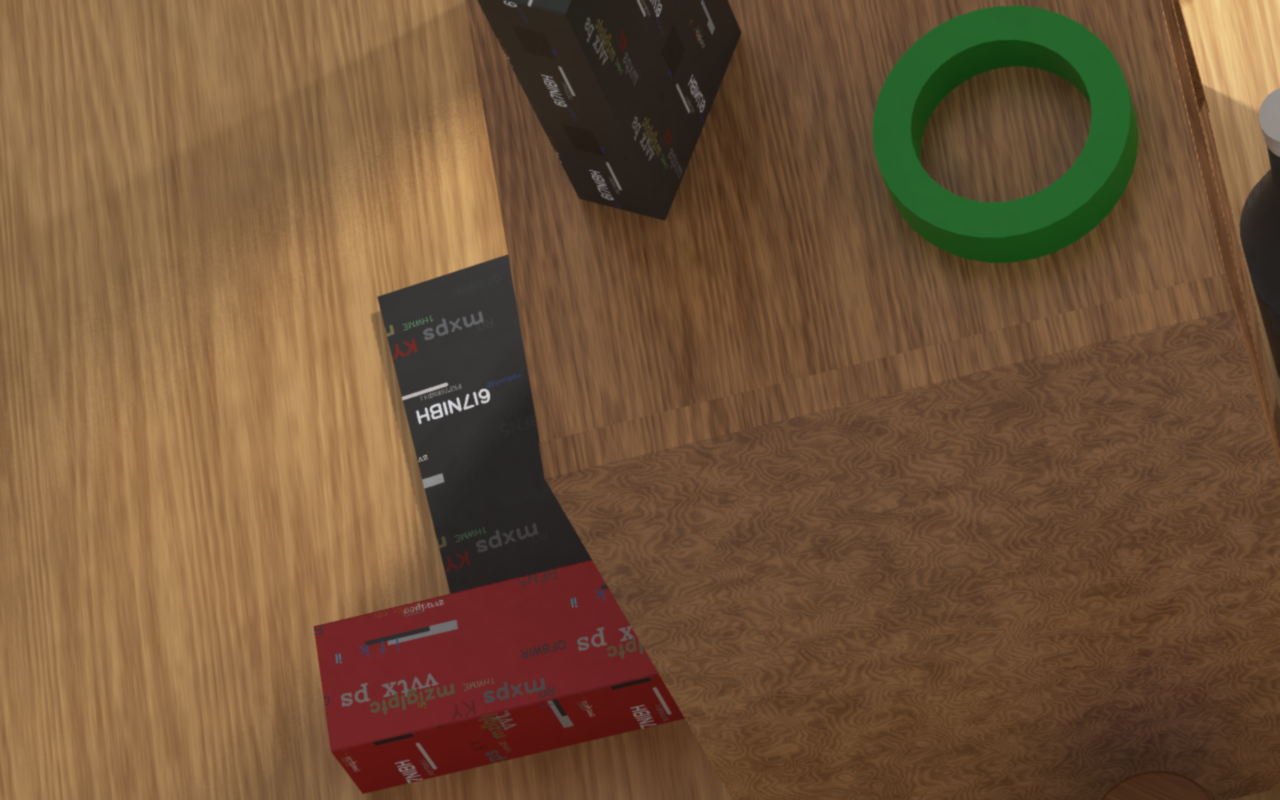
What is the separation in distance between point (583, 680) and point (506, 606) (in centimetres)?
6.0

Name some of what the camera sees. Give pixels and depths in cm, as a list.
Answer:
- box (485, 678): 277.0 cm

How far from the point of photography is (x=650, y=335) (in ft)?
7.543

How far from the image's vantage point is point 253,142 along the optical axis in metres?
3.005

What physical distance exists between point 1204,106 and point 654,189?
25.23 inches

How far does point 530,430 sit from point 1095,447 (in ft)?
1.960

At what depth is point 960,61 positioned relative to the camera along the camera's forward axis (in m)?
2.301

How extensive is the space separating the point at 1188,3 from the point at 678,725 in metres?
0.477

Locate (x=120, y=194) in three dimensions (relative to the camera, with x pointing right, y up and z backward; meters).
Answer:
(-0.285, 0.113, -3.010)

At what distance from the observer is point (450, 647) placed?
9.125ft

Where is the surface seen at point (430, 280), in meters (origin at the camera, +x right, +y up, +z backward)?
(-0.112, 0.064, -2.932)

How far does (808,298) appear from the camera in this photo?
229.0cm

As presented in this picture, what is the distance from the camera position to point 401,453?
2.905m

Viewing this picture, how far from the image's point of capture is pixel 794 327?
2.286 m

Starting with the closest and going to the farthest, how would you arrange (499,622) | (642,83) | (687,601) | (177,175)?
(642,83) → (687,601) → (499,622) → (177,175)

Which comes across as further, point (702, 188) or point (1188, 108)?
point (1188, 108)

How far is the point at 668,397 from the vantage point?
2.285 metres

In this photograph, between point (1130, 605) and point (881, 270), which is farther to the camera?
point (1130, 605)
